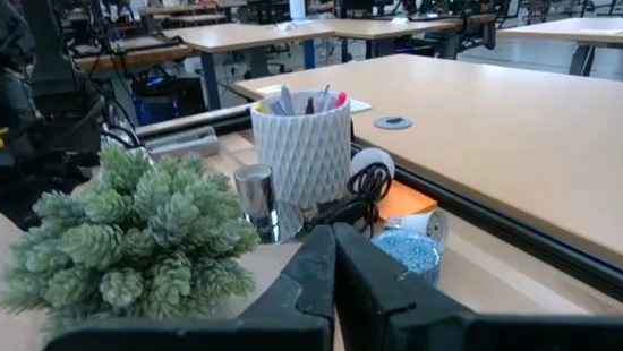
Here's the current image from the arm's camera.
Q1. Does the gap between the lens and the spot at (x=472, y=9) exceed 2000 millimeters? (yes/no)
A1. yes

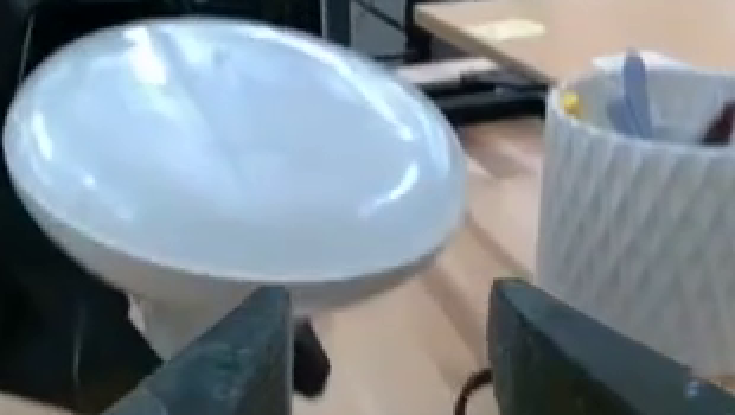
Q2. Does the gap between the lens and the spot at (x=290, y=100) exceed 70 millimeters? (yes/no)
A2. yes

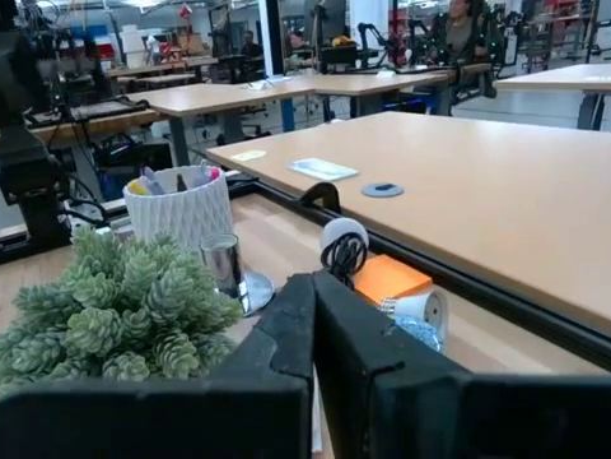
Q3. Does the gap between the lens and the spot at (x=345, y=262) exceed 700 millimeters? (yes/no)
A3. no

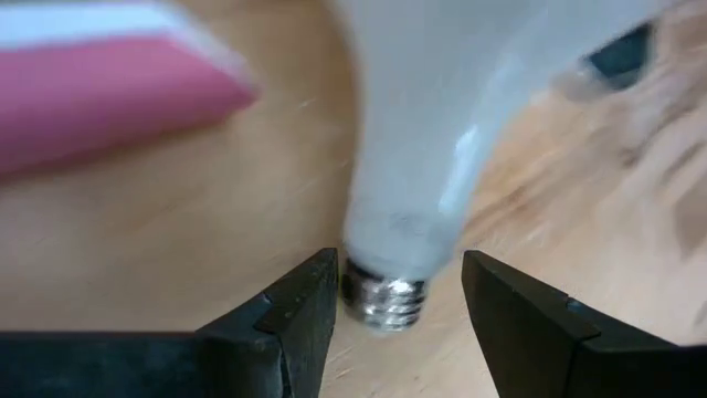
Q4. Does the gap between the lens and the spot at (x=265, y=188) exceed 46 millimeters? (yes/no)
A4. yes

